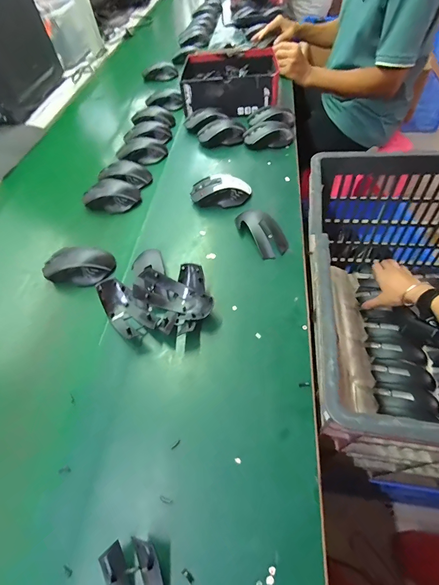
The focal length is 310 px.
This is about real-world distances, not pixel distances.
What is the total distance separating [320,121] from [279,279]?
831mm

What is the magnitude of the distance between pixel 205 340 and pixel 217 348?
0.073ft

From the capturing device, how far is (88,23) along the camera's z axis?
1124 millimetres

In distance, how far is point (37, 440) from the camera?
599 millimetres

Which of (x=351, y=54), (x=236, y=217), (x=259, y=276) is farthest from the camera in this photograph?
(x=351, y=54)

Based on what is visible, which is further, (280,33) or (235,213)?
(280,33)

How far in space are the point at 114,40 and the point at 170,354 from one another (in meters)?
1.487

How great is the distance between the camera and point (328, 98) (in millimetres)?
1098

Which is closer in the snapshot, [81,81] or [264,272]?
[264,272]

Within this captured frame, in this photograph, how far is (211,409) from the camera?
0.384 meters

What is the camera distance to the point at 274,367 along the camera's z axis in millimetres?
405

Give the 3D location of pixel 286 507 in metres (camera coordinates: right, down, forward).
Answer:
(0.069, 0.222, 0.315)

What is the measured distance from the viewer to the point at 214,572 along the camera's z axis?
289 mm

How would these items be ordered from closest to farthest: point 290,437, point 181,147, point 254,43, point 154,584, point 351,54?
point 154,584 → point 290,437 → point 181,147 → point 351,54 → point 254,43

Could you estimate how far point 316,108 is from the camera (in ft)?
3.829

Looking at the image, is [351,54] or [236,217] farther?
[351,54]

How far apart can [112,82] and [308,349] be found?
1.301 metres

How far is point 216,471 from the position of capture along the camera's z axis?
0.343 metres

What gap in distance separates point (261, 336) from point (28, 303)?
593 mm

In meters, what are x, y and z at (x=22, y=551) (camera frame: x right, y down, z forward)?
(-0.294, 0.387, 0.456)

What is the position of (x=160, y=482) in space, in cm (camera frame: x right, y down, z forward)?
(-6.6, 21.2, 34.1)

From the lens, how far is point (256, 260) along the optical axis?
509 mm

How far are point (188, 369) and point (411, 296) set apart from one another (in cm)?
43.0
